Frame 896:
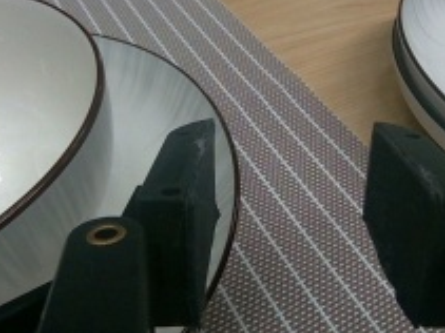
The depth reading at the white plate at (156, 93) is 0.197 metres.
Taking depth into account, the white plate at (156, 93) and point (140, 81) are 0.011 metres apart.
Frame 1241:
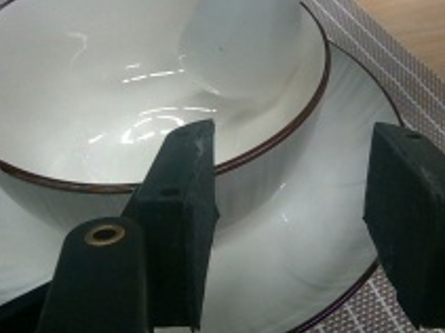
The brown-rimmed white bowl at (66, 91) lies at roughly 0.178 metres from the camera.
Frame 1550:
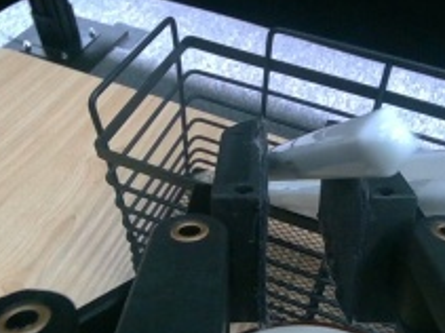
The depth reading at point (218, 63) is 1.344 metres.
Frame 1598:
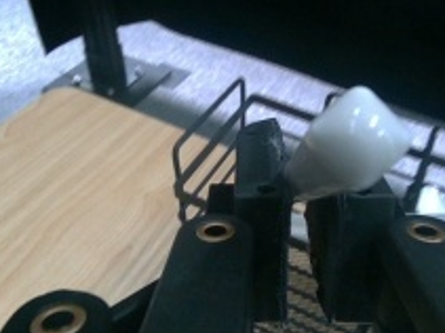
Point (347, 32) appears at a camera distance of 1.142 metres.
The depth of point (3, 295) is 0.316 metres.
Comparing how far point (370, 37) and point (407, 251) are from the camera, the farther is point (370, 37).
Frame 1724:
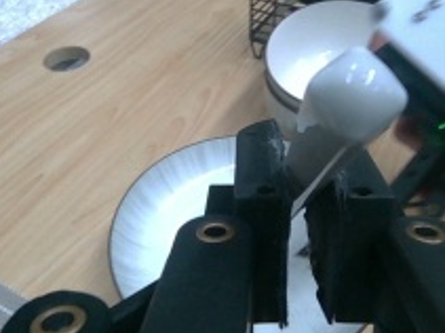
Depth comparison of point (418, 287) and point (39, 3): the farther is point (39, 3).
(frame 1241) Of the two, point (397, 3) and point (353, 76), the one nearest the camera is point (353, 76).
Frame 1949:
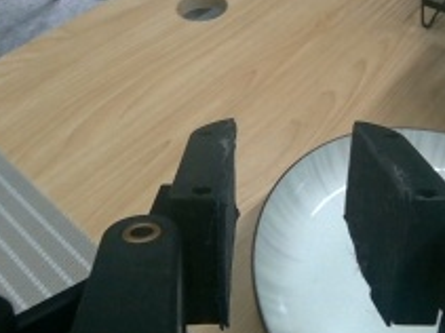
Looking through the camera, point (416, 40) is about 0.386 metres away.
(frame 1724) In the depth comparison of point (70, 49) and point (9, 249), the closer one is point (9, 249).
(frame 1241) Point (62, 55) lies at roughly 0.175 metres from the camera.
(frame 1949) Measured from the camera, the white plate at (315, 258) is 0.255 metres away.
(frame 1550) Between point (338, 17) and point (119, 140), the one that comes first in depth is point (119, 140).
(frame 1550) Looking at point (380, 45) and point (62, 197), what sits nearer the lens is point (62, 197).
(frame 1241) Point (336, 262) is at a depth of 0.157 metres.
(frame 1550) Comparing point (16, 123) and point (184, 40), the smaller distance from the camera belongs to point (184, 40).
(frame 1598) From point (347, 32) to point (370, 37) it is 0.062 metres.
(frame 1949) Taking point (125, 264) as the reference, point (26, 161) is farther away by 0.269 metres.
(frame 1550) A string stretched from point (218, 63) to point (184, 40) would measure 1.147 metres.
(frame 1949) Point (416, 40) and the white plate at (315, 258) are 0.238 metres apart.
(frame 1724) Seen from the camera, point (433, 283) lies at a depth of 0.060 metres.
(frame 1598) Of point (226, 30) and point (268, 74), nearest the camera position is point (226, 30).
